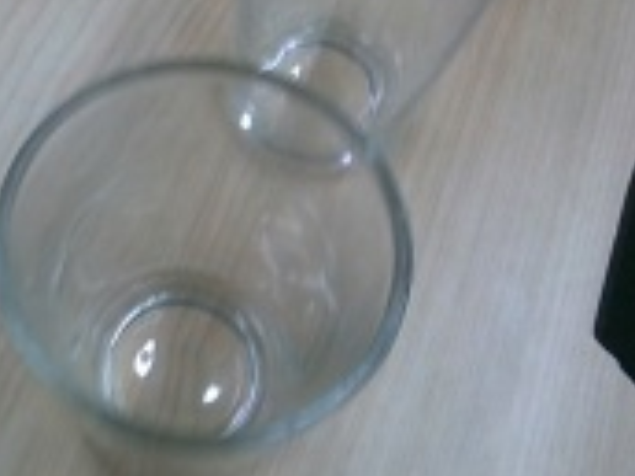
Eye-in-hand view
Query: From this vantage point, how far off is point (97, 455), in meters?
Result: 0.210 meters
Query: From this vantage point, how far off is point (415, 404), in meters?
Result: 0.233 meters
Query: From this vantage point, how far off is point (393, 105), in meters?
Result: 0.208 meters
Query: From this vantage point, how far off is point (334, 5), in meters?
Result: 0.169 meters
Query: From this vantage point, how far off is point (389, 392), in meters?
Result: 0.233 meters
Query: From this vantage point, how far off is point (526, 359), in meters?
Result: 0.244 meters
